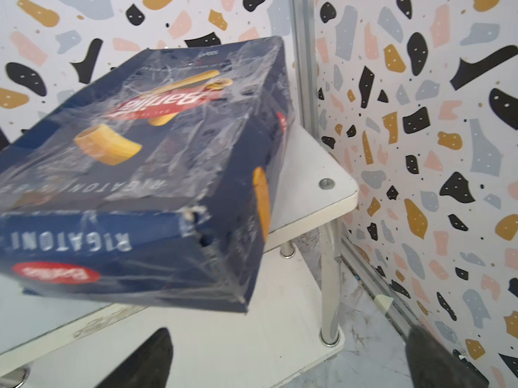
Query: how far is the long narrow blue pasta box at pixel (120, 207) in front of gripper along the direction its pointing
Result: The long narrow blue pasta box: 1.8 cm.
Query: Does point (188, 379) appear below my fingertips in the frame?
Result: Yes.
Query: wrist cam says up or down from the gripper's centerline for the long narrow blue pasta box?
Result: Should be up.
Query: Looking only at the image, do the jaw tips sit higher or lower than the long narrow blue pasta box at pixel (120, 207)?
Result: In the image, the jaw tips appear lower than the long narrow blue pasta box at pixel (120, 207).
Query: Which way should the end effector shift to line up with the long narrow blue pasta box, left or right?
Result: left
